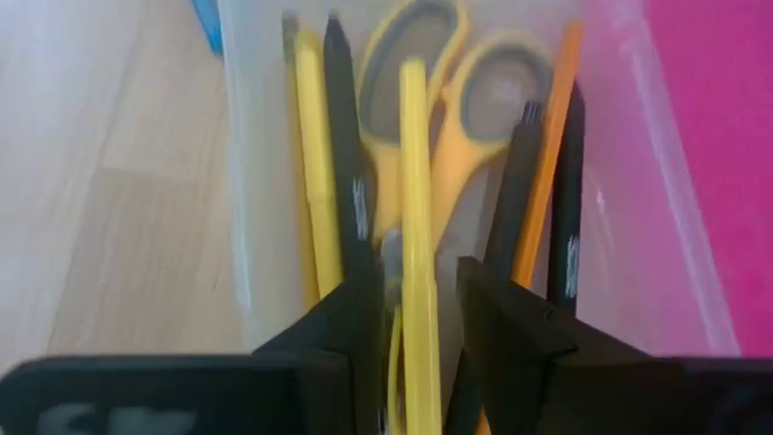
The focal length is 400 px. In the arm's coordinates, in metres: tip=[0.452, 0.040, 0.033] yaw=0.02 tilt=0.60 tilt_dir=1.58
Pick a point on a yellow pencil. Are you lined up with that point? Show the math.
Yellow pencil: at (416, 230)
Spot straight below the gripper: (417, 286)
Offset right in the picture ≈ -0.001 m
Offset up in the picture ≈ 0.019 m
Picture right, in the arm's axes = (cos(yaw), sin(yaw)) = (cos(0.02), sin(0.02)) = (1.000, 0.020)
Picture up, in the arm's axes = (-sin(yaw), cos(yaw)) = (-0.020, 1.000)
Move = offset right · picture right + offset up · picture up = -0.001 · (1.000, 0.020) + 0.019 · (-0.020, 1.000) = (-0.001, 0.019) m
Target = tip + move = (0.452, 0.040) + (-0.001, 0.019) = (0.451, 0.059) m
Distance to move = √((-0.001)² + 0.019²) = 0.019 m
Lined up (within 0.02 m)? 0.019 < 0.02, so yes
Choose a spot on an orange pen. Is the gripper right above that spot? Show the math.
Orange pen: at (545, 181)
Spot straight below the gripper: (417, 286)
Offset right in the picture ≈ 0.045 m
Offset up in the picture ≈ 0.037 m
Picture right, in the arm's axes = (cos(yaw), sin(yaw)) = (cos(0.02), sin(0.02)) = (1.000, 0.020)
Picture up, in the arm's axes = (-sin(yaw), cos(yaw)) = (-0.020, 1.000)
Move = offset right · picture right + offset up · picture up = 0.045 · (1.000, 0.020) + 0.037 · (-0.020, 1.000) = (0.044, 0.038) m
Target = tip + move = (0.452, 0.040) + (0.044, 0.038) = (0.496, 0.078) m
Distance to move = √(0.044² + 0.038²) = 0.058 m
Lined up (within 0.02 m)? 0.058 ≥ 0.02, so no
